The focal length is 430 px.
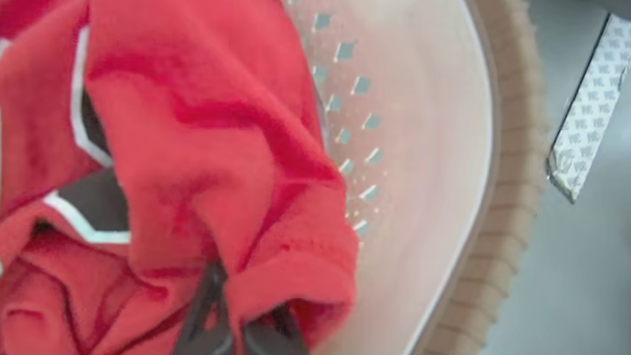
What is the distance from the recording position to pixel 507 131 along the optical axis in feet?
0.372

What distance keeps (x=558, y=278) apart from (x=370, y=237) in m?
0.258

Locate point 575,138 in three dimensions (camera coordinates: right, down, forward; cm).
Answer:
(18.2, -2.5, 34.8)

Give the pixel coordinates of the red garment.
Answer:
(194,125)

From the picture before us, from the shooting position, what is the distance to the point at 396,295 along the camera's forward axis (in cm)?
11.4

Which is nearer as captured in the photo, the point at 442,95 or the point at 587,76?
the point at 442,95

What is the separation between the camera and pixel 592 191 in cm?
35.5

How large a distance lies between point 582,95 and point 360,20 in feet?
0.922

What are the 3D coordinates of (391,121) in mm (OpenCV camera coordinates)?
(22, -16, 137)

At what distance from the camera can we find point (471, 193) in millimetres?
115

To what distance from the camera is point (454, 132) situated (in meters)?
0.123

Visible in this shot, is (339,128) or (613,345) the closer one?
(339,128)

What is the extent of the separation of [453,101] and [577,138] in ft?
0.885

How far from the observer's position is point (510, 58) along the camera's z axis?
113 millimetres

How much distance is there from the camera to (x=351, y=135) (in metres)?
0.146

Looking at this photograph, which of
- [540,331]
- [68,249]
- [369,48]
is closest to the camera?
[68,249]

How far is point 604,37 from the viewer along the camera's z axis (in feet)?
1.227
